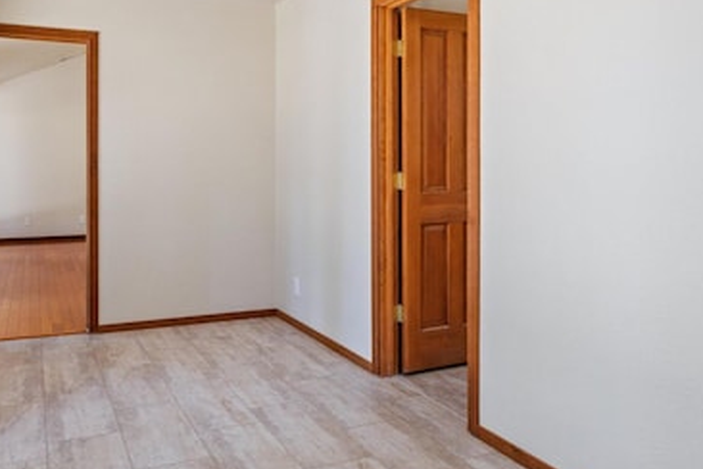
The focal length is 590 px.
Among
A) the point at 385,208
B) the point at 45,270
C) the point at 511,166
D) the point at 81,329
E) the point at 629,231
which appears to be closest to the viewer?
the point at 629,231

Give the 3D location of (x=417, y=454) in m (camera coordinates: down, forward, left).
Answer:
(0.88, 2.54, -0.24)

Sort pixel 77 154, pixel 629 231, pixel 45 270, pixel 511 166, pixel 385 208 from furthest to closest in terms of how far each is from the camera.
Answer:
1. pixel 77 154
2. pixel 45 270
3. pixel 385 208
4. pixel 511 166
5. pixel 629 231

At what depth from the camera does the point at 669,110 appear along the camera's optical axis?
6.32 feet

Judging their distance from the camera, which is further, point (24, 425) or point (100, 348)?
point (100, 348)

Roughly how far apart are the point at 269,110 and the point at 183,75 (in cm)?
71

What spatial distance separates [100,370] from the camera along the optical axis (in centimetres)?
327

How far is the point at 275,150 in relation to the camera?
4.48m

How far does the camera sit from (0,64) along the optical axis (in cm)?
732

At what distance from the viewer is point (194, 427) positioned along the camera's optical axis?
263 centimetres

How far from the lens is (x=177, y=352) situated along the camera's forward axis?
3642 mm

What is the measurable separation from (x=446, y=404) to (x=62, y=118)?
8122 mm

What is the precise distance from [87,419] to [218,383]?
0.73m

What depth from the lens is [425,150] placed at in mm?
3432

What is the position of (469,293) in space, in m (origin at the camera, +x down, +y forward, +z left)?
(0.25, 2.78, -0.50)

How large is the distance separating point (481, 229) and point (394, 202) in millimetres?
792

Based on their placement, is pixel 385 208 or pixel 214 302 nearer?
pixel 385 208

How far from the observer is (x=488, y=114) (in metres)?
2.59

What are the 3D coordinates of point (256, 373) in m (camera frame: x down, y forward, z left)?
(0.78, 3.35, 0.55)

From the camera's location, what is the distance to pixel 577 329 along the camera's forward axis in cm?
228

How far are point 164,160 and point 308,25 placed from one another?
1.39m

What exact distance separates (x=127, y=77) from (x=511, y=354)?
3.03 m

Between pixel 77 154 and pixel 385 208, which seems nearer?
pixel 385 208
